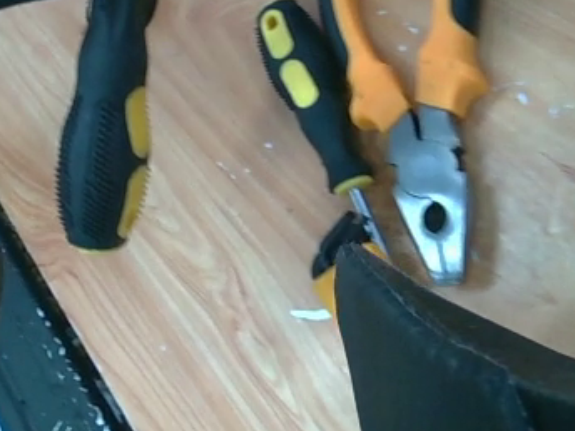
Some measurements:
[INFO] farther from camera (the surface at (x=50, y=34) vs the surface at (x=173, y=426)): The surface at (x=50, y=34).
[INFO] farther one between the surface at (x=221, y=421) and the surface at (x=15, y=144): The surface at (x=15, y=144).
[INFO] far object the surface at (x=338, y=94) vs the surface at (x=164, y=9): The surface at (x=164, y=9).
